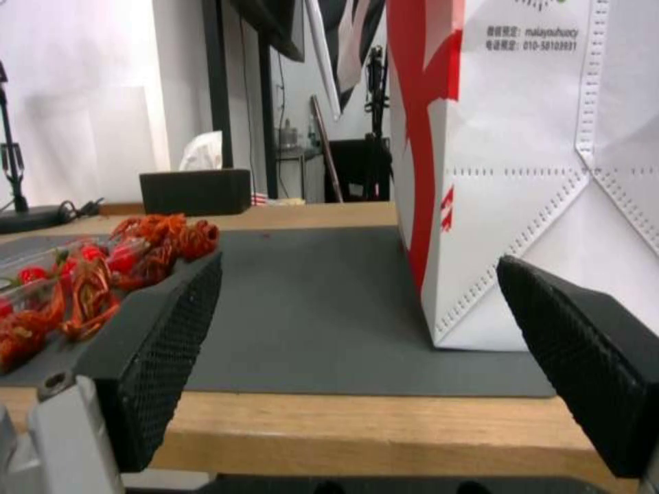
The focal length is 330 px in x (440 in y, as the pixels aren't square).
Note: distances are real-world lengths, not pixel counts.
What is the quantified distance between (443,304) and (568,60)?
142 mm

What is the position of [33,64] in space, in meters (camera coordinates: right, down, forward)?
(-0.750, -0.355, 0.840)

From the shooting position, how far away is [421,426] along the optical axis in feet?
0.618

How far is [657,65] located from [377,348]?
0.728 ft

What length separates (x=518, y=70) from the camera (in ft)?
0.686

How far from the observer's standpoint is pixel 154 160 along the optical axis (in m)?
0.830

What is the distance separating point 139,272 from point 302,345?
0.242 m

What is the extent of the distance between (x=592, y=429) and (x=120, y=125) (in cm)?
97.4

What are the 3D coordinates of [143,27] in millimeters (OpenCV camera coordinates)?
(-452, -407, 803)

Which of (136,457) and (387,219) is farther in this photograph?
(387,219)

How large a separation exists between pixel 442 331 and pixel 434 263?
0.122ft

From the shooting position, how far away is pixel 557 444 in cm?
17.0

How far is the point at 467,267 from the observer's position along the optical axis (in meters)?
0.232

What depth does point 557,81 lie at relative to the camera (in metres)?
0.209

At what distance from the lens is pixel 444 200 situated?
225 millimetres

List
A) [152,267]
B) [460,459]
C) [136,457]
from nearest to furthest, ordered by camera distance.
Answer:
1. [136,457]
2. [460,459]
3. [152,267]

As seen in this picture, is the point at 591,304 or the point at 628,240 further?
the point at 628,240

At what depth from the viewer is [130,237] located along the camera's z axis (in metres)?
0.469

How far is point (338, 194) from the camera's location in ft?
8.910

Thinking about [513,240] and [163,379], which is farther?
[513,240]

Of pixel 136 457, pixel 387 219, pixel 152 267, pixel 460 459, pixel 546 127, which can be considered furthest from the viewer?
pixel 387 219

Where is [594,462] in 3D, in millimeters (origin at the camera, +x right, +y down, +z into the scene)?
(134, 80, 167)

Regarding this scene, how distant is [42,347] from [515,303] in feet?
1.131
